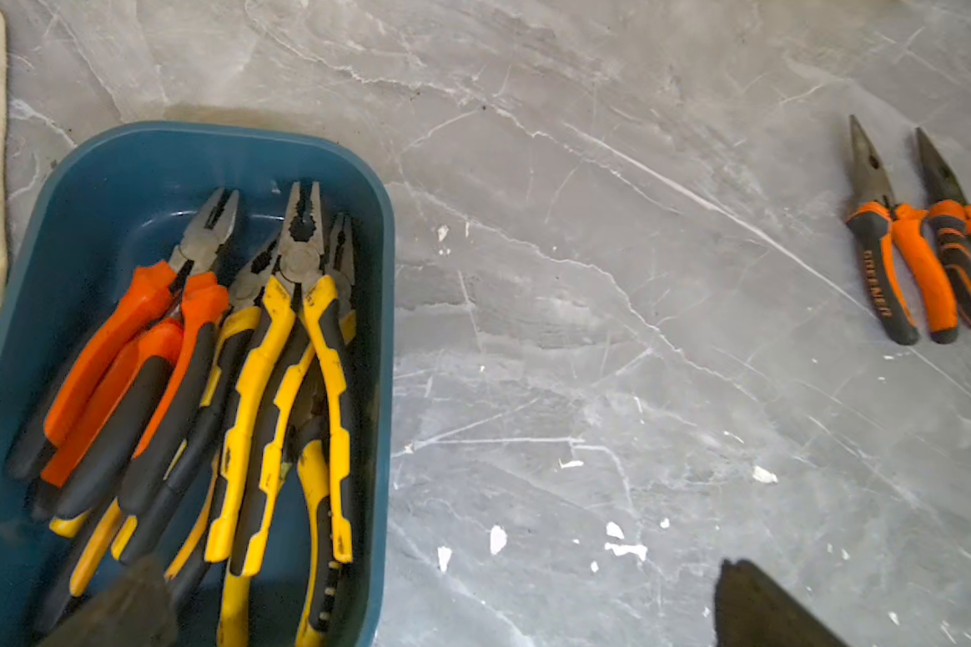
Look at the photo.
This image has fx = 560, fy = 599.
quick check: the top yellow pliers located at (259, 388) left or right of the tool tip left
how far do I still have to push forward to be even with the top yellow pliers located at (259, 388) 15.0 centimeters
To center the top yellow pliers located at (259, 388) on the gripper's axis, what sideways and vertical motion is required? left: 8.3 centimeters; down: 7.6 centimeters
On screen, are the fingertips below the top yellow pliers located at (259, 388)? yes
